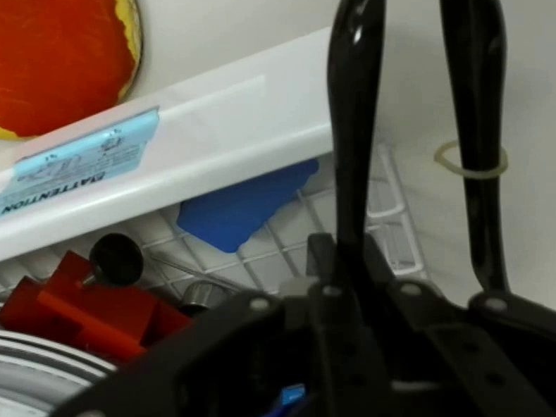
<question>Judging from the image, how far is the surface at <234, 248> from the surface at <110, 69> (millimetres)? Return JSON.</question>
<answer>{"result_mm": 150}</answer>
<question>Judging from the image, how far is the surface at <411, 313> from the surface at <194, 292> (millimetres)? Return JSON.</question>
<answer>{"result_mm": 328}</answer>
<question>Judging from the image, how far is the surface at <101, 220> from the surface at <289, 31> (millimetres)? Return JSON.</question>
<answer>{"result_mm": 161}</answer>
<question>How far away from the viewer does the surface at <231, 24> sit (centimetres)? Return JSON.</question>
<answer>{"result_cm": 30.4}</answer>
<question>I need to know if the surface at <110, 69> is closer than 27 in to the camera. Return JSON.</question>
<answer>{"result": true}</answer>
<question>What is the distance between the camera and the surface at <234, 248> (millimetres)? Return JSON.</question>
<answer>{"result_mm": 377}</answer>
